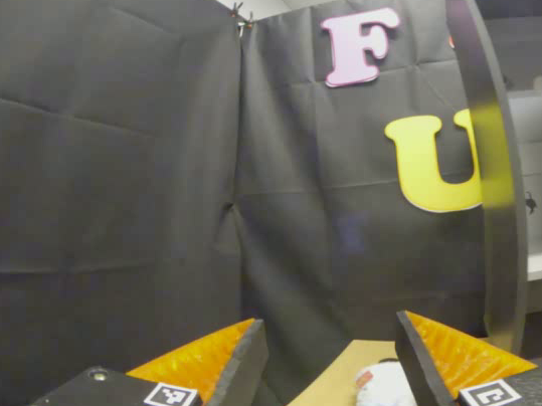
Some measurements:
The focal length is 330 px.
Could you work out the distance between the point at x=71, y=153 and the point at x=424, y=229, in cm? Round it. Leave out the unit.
99
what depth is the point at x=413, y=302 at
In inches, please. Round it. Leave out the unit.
34
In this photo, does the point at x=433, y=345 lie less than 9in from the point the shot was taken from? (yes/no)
Yes
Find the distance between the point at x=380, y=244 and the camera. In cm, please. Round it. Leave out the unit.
93
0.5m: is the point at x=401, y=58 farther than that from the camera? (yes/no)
Yes
